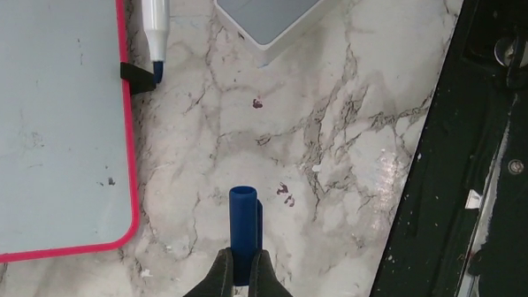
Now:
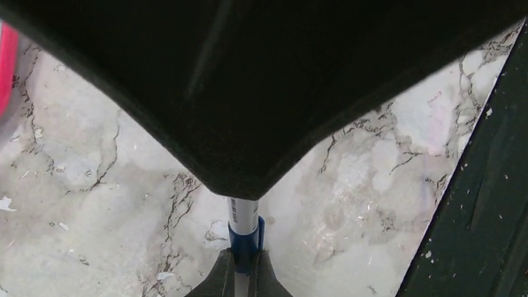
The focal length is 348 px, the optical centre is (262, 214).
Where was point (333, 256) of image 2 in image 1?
[330, 269]
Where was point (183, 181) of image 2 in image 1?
hidden
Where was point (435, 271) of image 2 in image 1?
[396, 267]
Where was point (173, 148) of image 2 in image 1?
moved
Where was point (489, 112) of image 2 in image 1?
[419, 156]
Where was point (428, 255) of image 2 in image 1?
[390, 258]
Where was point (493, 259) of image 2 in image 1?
[434, 253]
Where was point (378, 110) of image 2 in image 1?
[343, 173]
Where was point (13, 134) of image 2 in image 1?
[142, 235]
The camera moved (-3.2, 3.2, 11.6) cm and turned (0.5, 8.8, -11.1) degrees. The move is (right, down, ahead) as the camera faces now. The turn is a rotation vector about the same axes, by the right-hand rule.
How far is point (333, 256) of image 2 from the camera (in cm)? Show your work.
In image 1: (330, 269)
Lens distortion: small
With the camera's turn undone = (330, 269) rotated by (-0.5, -8.8, 11.1) degrees = (264, 278)
Shift in x = 264 - 333 = -69 px
Pixels from centre = 264 - 262 = 2 px
Depth = (focal length * move right - pixels from centre * move ahead) / shift = (348 * (-3.2) - 2 * 11.6) / (-69) = (-1113.6 - 23.2) / (-69) = -1136.8 / (-69) = 16.5 cm
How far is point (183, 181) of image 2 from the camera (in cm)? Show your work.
In image 1: hidden, so can't triangulate
Estimated depth: about 16.1 cm
